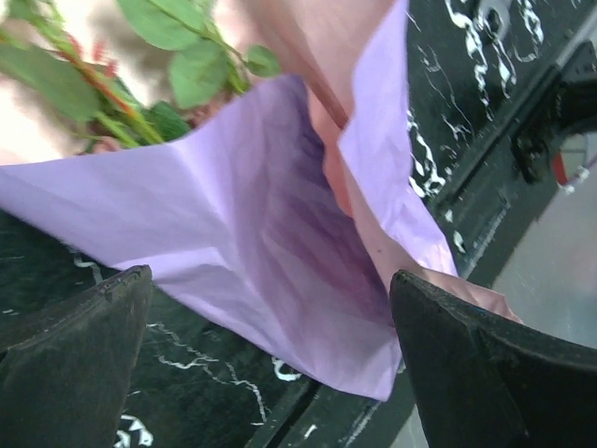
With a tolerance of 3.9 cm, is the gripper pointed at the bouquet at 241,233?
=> yes
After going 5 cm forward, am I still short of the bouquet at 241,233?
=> no
